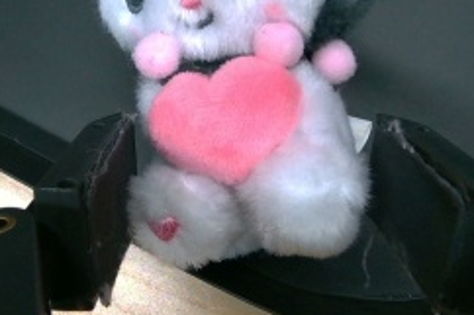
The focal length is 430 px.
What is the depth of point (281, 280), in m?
0.129
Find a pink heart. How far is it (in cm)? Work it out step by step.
Location: (224, 116)
Edge pixels: (185, 72), (267, 154)
Span in pixels = √((267 − 185)² + (154 − 72)²) = 116 px
True span ≈ 2.1 cm
Depth = focal length × true span / span in pixels = 430 × 2.1 / 116 = 7.8 cm
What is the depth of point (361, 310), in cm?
12.3
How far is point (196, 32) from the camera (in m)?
0.086
